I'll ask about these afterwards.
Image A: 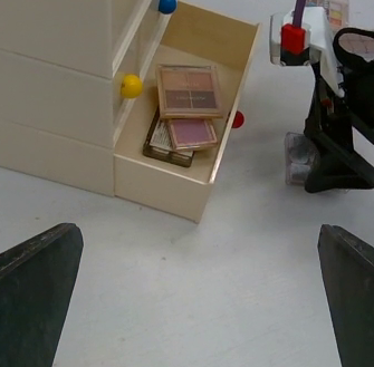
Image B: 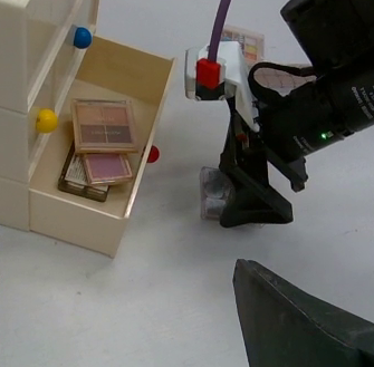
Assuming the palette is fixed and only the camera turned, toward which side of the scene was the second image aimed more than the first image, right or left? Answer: Right.
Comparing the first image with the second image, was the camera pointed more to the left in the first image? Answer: Yes.
